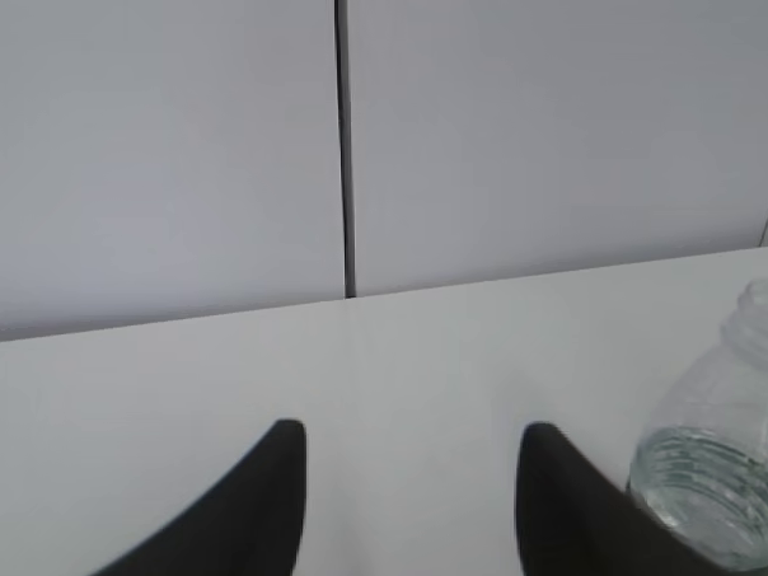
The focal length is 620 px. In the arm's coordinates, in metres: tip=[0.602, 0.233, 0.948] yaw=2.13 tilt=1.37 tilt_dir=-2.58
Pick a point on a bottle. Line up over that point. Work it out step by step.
Bottle: at (721, 469)
Where the gripper would land: below the image
Offset right in the image ≈ 0.107 m
Offset up in the image ≈ 0.070 m
Image right, in the arm's axes = (cos(yaw), sin(yaw)) = (cos(2.13), sin(2.13)) = (-0.531, 0.848)
Image up, in the arm's axes = (-sin(yaw), cos(yaw)) = (-0.848, -0.531)
Move = offset right * image right + offset up * image up = 0.107 * (-0.531, 0.848) + 0.070 * (-0.848, -0.531) = (-0.116, 0.054) m
Target = tip + move = (0.602, 0.233) + (-0.116, 0.054) = (0.486, 0.287) m
Length of the move = sqrt((-0.116)^2 + 0.054^2) = 0.128 m
Lined up already (within 0.02 m)? 0.128 >= 0.02, so no
